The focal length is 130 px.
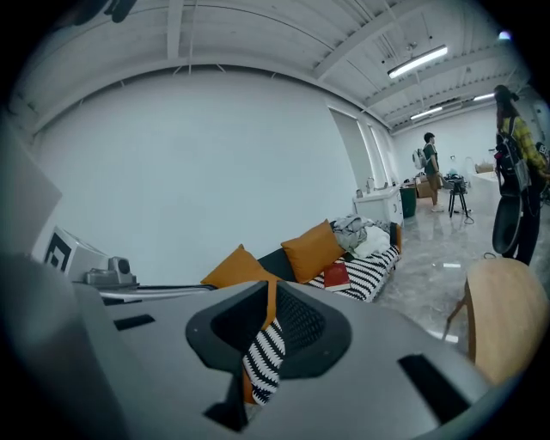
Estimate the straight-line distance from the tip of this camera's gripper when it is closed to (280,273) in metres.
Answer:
0.955

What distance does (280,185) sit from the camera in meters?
1.167

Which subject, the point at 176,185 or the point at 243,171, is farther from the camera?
the point at 243,171

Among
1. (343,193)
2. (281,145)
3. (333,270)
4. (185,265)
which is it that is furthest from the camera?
(343,193)

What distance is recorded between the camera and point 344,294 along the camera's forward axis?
0.700 metres

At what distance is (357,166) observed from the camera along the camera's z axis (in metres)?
2.175

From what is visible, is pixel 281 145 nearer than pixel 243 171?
No

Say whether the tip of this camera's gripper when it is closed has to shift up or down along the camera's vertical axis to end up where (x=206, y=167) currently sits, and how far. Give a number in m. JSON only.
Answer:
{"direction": "up", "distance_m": 0.447}

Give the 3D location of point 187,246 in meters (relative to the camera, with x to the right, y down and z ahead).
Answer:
(-0.623, 0.194, 0.805)

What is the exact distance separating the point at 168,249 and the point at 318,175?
155.8 centimetres

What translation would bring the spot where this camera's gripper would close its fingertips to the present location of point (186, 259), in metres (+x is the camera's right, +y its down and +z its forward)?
(-0.625, 0.234, 0.688)

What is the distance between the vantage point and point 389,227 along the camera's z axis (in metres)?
1.006

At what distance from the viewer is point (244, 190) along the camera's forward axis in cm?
101.5

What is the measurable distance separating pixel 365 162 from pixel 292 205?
2.414 m

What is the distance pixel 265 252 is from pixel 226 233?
36.0 cm

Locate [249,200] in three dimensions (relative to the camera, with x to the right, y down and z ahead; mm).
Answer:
(-214, -145, 1030)

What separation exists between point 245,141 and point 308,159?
0.699 metres

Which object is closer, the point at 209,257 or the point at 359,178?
the point at 209,257

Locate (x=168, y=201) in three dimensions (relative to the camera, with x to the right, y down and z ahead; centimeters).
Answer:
(-75.9, -12.1, 75.5)

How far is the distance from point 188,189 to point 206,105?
827mm

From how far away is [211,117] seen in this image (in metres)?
0.903

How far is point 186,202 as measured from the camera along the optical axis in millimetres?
818

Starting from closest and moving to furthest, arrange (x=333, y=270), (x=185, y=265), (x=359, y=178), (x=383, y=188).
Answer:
(x=185, y=265) → (x=333, y=270) → (x=383, y=188) → (x=359, y=178)

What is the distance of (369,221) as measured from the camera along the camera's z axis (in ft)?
3.676

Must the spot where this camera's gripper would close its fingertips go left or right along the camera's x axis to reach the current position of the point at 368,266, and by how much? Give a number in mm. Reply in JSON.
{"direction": "right", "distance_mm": 713}

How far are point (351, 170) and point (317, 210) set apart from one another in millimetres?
1029

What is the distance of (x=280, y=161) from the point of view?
1.182 m
